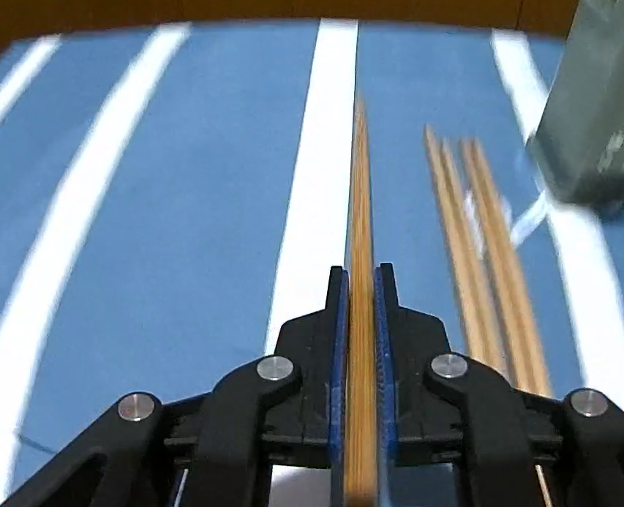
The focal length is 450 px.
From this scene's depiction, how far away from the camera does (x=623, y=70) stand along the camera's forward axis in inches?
5.38

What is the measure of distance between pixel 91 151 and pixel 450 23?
134.8cm

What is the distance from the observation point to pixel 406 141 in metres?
0.236

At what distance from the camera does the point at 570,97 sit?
18.1cm

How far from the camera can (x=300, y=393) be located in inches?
3.07

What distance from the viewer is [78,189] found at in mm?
224

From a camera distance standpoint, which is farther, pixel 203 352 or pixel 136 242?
pixel 136 242

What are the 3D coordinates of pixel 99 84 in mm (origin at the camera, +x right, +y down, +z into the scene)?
(-153, -110, 276)

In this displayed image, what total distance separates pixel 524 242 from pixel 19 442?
0.245 meters

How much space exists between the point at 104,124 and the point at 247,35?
0.123 m

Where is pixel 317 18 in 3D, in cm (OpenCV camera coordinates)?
(0.7, -73.8, 129.4)

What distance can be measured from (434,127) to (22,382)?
0.819 ft

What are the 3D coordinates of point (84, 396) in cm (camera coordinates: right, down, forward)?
(-9.4, 6.3, 16.4)

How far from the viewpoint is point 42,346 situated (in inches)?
6.90

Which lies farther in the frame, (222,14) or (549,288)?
(222,14)

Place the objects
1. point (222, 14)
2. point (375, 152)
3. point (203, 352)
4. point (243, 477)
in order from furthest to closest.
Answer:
point (222, 14) > point (375, 152) > point (203, 352) > point (243, 477)

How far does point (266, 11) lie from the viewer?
128.5cm

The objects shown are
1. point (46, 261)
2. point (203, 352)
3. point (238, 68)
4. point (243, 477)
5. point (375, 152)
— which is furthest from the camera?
point (238, 68)

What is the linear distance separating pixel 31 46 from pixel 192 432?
0.401m

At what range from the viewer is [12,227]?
0.211 metres

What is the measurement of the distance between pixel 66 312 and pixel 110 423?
0.143 m

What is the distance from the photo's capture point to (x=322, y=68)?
0.273 meters

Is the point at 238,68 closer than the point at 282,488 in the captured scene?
No
